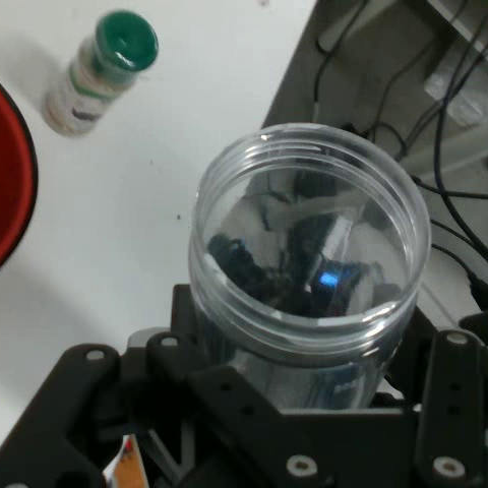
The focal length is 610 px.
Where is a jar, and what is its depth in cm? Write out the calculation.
Location: (121, 50)
Opposite edges: (76, 56), (122, 92)
Span in the image = sqrt((122 - 76)^2 + (92 - 56)^2) = 58 px
Actual span: about 3.3 cm
Depth = focal length * actual span / span in the image = 610 * 3.3 / 58 = 34.7 cm
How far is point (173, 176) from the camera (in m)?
0.451
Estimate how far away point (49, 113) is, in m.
0.408
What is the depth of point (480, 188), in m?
1.477
